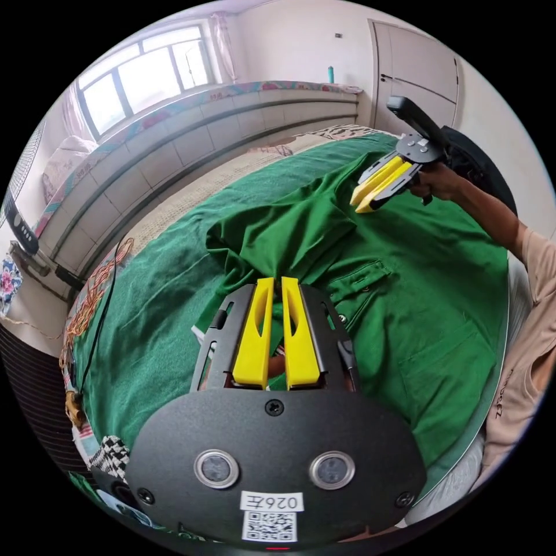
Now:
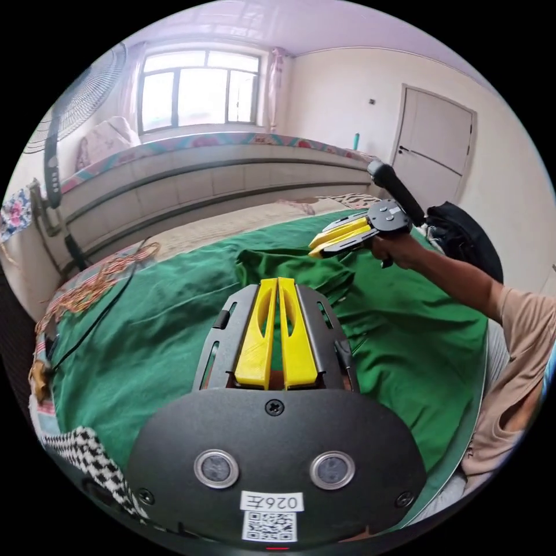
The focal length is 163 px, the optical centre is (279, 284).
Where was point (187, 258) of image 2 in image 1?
[155, 244]
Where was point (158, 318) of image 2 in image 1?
[140, 315]
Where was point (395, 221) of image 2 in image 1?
moved
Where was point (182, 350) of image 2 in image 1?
[166, 341]
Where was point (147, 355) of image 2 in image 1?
[141, 353]
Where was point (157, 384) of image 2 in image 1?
[153, 382]
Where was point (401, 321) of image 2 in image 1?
[410, 267]
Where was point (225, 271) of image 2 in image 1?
[189, 247]
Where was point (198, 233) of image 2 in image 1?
[167, 212]
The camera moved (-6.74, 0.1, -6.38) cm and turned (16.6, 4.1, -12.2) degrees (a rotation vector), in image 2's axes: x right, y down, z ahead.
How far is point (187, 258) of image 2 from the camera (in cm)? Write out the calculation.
Match in image 1: (155, 244)
Lens distortion: too large to triangulate
Estimated depth: about 39.8 cm
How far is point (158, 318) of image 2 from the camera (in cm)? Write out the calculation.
Match in image 1: (140, 315)
Lens distortion: too large to triangulate
Estimated depth: about 27.6 cm
